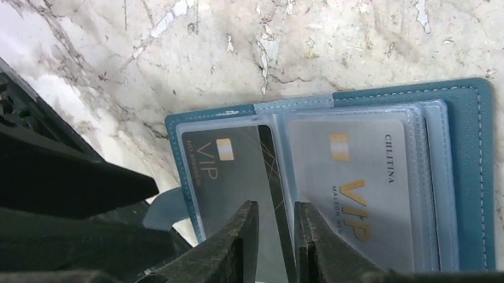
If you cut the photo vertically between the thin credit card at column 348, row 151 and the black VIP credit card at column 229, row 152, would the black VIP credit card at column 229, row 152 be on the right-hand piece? No.
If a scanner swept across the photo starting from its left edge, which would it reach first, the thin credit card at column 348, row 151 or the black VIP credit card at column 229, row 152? The black VIP credit card.
